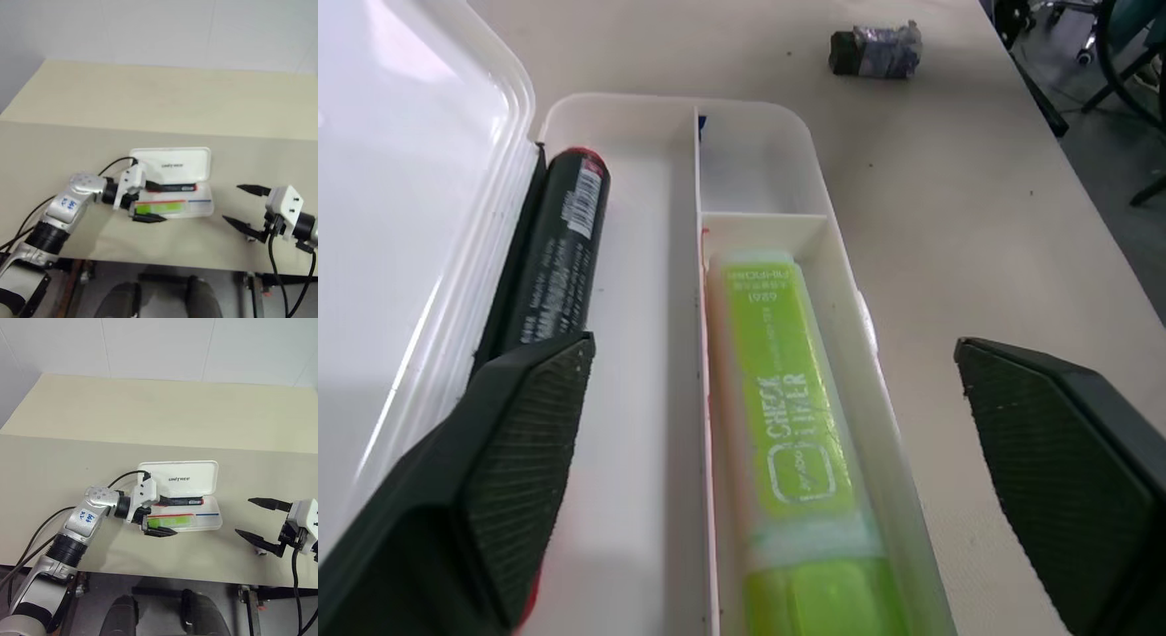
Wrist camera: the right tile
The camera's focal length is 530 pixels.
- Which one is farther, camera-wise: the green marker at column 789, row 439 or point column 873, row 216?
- Point column 873, row 216.
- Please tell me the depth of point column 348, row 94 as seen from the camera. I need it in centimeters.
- 11.6 cm.
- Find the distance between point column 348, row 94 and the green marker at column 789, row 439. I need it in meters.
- 0.124 m.
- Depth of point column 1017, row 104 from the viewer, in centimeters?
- 24.4 cm.
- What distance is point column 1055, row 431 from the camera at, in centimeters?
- 7.2 cm.
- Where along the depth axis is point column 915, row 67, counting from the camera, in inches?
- 9.5 in.
